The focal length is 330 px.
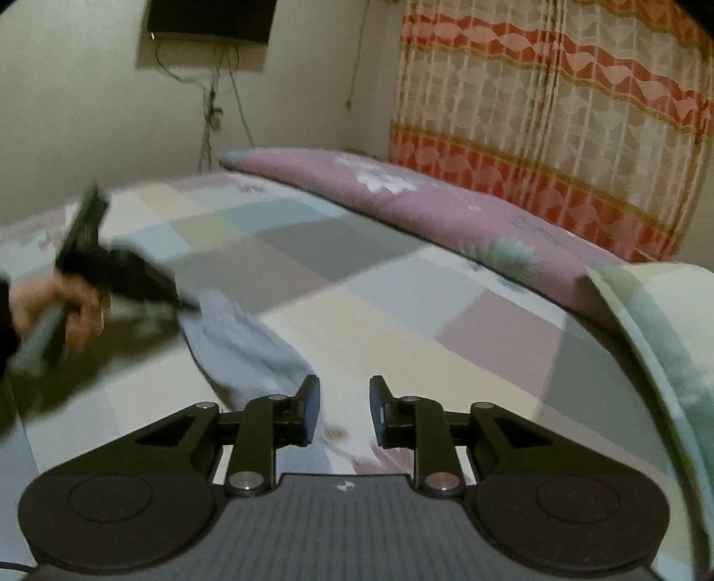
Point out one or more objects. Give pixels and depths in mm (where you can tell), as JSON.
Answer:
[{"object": "orange-and-cream curtain", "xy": [558, 112], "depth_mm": 1548}, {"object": "long mauve floral bolster", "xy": [424, 210], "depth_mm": 750}, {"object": "wall", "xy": [297, 89], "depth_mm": 1861}, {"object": "pale green pillow", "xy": [661, 322]}]

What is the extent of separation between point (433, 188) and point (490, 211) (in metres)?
0.18

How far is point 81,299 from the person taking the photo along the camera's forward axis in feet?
0.81

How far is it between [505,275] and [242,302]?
53.6 cm

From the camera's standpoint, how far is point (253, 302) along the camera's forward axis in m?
0.45

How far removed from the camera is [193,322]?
0.37 metres

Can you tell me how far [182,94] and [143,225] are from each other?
1248 mm

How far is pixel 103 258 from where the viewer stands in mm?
254

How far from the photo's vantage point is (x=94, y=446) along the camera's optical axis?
0.22 m

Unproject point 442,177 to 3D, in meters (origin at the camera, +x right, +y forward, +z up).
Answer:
(0.694, 2.240, 0.946)

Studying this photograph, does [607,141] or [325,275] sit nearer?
[325,275]

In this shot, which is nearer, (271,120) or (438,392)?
(438,392)

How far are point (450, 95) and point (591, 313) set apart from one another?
82.32 inches

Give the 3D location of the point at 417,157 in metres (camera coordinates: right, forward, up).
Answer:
(0.527, 2.300, 1.132)

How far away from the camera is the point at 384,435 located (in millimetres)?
92

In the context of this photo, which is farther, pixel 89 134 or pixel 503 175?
pixel 503 175

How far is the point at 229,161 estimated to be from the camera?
1.15 meters

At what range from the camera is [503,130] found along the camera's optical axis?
6.009 ft
